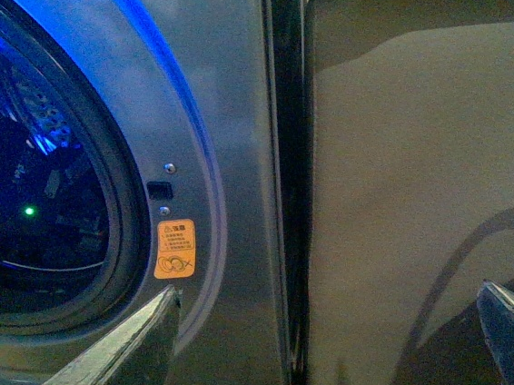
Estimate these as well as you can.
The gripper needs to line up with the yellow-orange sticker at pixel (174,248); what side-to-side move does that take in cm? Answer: Left: 10.6 cm.
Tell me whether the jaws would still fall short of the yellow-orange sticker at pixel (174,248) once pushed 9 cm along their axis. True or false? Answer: True.
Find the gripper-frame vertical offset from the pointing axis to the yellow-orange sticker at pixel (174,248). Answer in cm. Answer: Down: 11.0 cm.
